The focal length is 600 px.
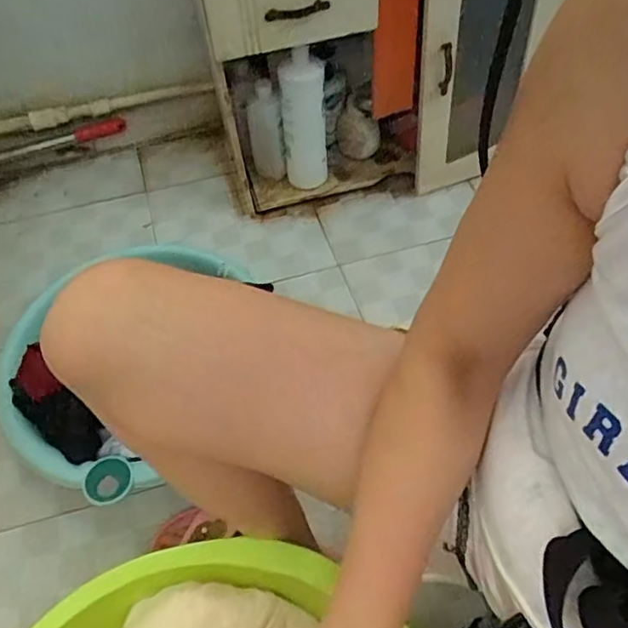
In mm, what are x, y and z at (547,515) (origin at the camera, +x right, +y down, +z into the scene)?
(142, 123, 368)

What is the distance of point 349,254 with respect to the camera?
1021 mm

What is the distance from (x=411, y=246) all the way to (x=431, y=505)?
2.229 ft

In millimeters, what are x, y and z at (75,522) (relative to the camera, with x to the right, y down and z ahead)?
(-316, 276, 788)

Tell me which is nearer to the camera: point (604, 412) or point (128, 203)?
point (604, 412)

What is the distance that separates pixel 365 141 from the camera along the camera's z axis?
1.071m

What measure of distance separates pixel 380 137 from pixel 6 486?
0.796 metres

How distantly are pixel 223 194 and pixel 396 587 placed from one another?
86.7 centimetres

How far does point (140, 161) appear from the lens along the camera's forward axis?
1.100 metres

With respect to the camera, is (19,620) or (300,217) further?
(300,217)

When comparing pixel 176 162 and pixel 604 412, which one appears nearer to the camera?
pixel 604 412

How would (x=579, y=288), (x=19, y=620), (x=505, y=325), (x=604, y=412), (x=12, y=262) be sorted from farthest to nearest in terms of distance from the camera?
(x=12, y=262), (x=19, y=620), (x=505, y=325), (x=579, y=288), (x=604, y=412)

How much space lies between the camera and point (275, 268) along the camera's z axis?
1002 mm

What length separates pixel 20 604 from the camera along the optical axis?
2.446ft

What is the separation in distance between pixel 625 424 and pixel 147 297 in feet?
0.972

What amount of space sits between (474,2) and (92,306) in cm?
66.5

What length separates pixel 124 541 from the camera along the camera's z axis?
79.7cm

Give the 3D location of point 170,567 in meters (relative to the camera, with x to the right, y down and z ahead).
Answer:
(-0.141, 0.249, 0.588)

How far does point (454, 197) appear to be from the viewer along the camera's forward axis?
1068 mm

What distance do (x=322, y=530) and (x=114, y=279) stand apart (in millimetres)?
499

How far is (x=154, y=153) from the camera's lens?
110.7 cm

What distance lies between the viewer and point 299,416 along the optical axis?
0.446 meters

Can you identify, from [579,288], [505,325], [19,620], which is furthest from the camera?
[19,620]
